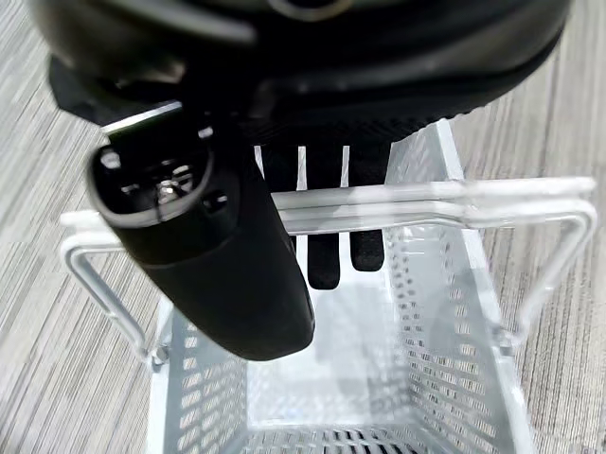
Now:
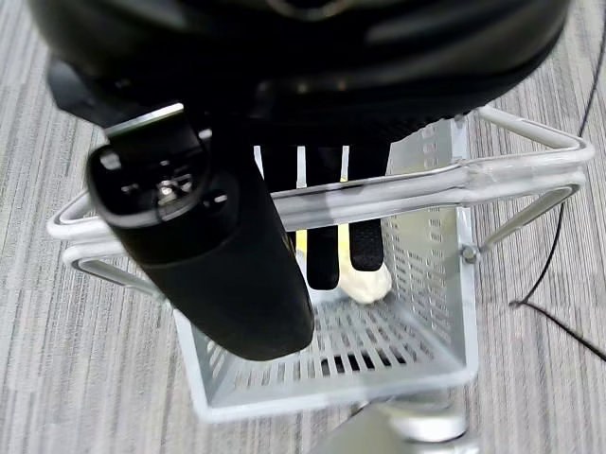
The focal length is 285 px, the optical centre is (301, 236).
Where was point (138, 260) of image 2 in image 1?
on the gripper
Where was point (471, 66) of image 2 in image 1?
on the gripper
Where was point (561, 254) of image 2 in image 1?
out of view
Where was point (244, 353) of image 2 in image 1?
on the gripper
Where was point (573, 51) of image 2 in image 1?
out of view
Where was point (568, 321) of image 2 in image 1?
out of view
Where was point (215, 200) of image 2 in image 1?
on the gripper
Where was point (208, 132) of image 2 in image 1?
on the gripper
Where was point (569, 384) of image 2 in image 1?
out of view
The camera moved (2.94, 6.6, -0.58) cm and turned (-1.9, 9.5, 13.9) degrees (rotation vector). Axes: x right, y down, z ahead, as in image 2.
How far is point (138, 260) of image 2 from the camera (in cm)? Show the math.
Match in image 1: it moves with the camera, so can't triangulate
Estimated depth ≈ 6.0 cm
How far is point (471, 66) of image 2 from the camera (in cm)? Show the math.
Match in image 1: it moves with the camera, so can't triangulate
Estimated depth ≈ 5.3 cm
